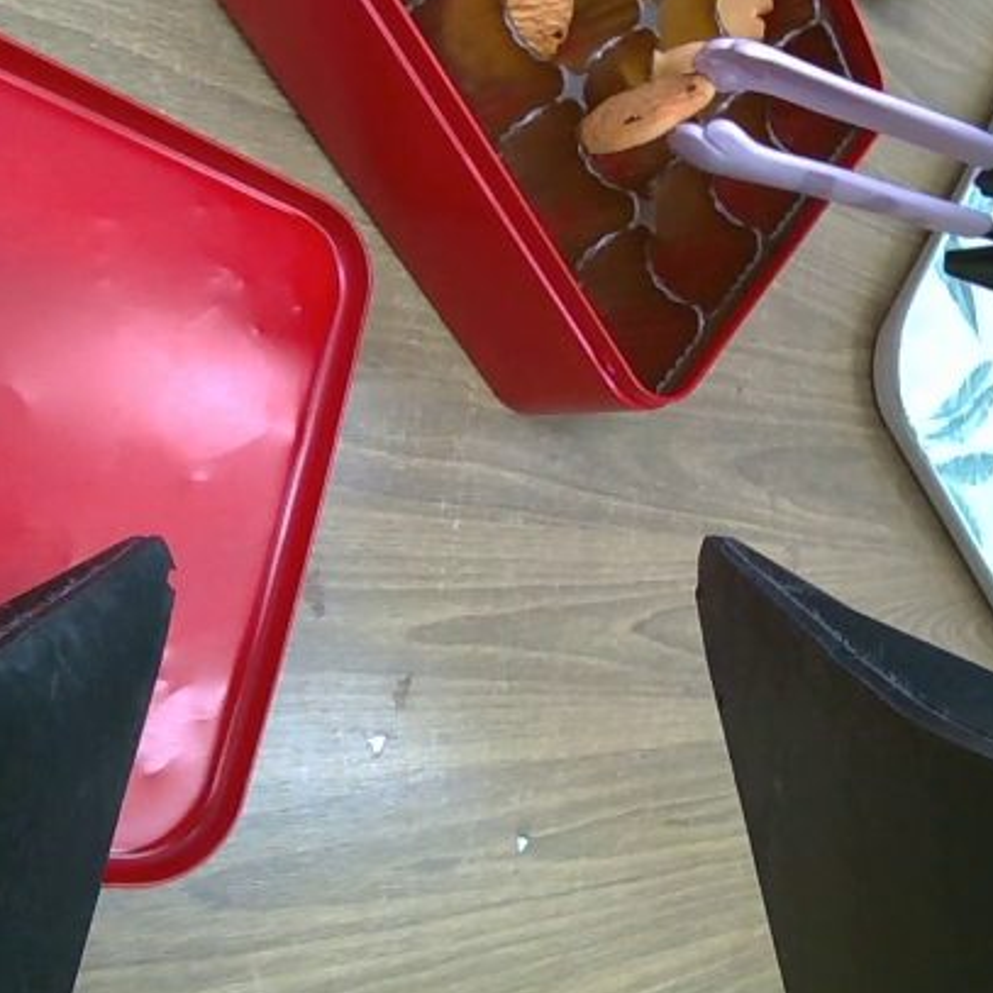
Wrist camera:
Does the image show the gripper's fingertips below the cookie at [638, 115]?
yes
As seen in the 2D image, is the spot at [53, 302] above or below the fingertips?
above
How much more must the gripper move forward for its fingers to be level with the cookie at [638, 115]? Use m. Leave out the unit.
0.168
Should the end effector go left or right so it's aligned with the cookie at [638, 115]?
right
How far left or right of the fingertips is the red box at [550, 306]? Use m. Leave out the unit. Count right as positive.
+0.029
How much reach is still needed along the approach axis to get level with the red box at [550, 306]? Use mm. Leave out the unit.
115
